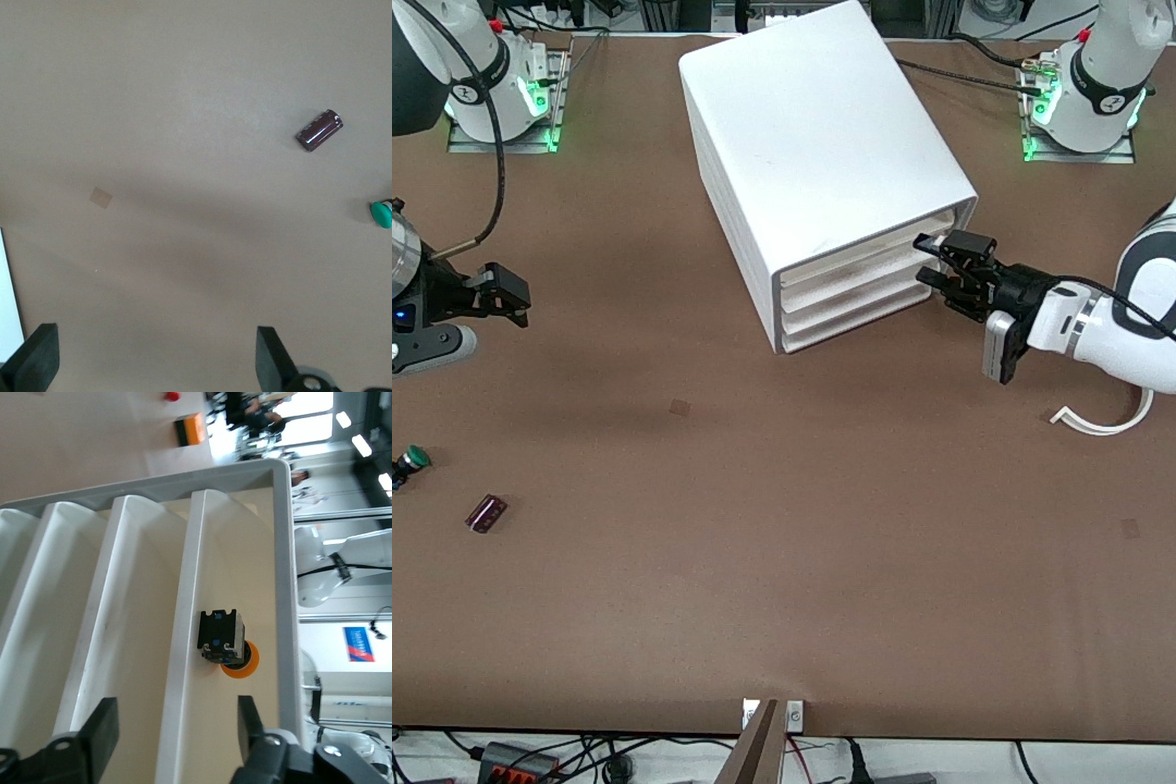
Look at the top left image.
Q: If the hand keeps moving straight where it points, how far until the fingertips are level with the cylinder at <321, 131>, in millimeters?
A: The cylinder at <321, 131>: 279 millimeters.
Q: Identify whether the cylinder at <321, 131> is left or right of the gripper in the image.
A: Right, as far as I can tell.
